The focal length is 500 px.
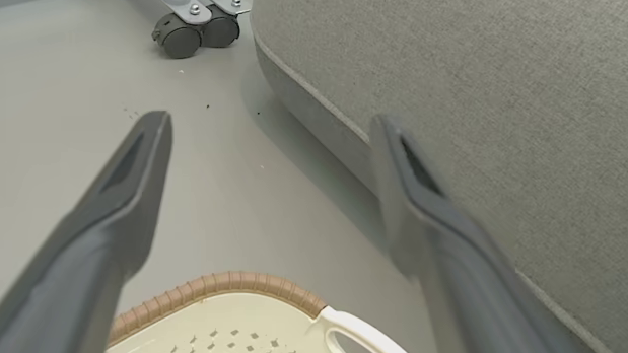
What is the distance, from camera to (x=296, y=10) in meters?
0.452

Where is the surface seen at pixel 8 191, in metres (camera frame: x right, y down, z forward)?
(-0.288, 0.016, 0.443)

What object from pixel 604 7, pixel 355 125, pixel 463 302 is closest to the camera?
pixel 463 302

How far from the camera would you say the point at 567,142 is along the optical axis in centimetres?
33.4

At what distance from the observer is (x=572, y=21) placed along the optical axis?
1.028 feet

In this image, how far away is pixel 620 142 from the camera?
0.316 m

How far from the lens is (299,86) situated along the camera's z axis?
1.621ft

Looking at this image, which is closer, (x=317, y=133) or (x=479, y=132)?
(x=479, y=132)

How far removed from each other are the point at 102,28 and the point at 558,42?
0.549 m

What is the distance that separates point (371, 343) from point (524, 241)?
0.537 ft

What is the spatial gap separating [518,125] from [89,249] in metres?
0.330

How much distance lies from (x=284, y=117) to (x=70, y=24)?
12.43 inches

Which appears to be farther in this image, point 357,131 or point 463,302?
point 357,131

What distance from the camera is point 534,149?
0.351 meters

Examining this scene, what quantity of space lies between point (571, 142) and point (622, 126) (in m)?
0.030

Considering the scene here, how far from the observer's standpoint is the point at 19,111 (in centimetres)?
50.3

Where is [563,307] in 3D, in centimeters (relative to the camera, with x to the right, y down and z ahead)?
(17.6, 9.1, 38.8)

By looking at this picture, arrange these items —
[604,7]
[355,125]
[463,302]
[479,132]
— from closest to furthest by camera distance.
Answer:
[463,302], [604,7], [479,132], [355,125]

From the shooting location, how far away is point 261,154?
0.567 meters

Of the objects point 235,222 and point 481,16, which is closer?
point 481,16

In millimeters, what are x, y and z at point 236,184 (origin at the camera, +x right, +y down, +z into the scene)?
(-82, 8, 530)

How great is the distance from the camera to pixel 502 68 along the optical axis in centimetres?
34.3

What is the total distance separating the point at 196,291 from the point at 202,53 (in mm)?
445
